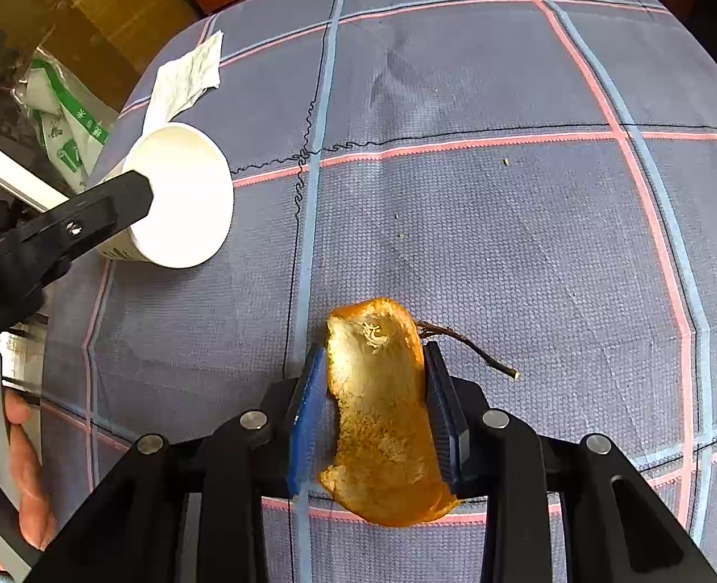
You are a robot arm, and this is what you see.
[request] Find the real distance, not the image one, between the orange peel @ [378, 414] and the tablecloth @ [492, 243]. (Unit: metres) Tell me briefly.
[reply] About 0.078 metres, straight-line.
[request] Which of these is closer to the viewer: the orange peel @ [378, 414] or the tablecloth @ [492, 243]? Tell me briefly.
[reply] The orange peel is closer.
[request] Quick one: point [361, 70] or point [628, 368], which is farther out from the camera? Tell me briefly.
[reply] Point [361, 70] is further away.
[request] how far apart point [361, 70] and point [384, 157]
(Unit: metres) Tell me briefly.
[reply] Close to 0.077 metres.
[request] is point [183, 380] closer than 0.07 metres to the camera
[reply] no
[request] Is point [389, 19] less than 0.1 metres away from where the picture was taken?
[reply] no
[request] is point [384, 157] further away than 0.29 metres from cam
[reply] no
